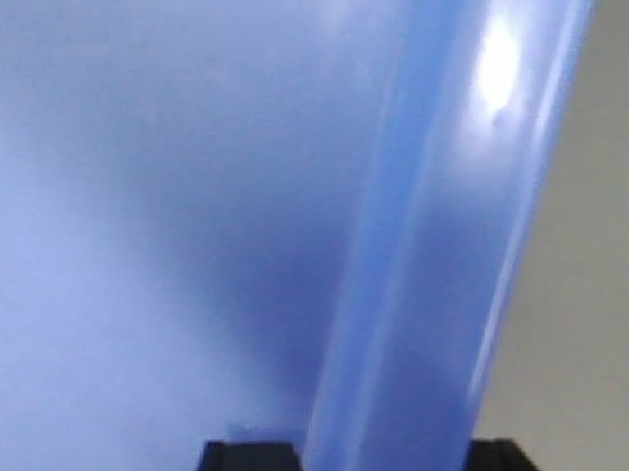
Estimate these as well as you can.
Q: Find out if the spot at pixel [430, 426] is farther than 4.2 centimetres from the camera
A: Yep.
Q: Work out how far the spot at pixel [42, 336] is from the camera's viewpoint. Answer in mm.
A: 146 millimetres.
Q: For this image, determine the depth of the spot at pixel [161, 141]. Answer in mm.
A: 142 millimetres.
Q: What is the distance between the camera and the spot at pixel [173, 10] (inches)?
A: 5.4 inches.
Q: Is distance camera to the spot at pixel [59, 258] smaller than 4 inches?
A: Nope.
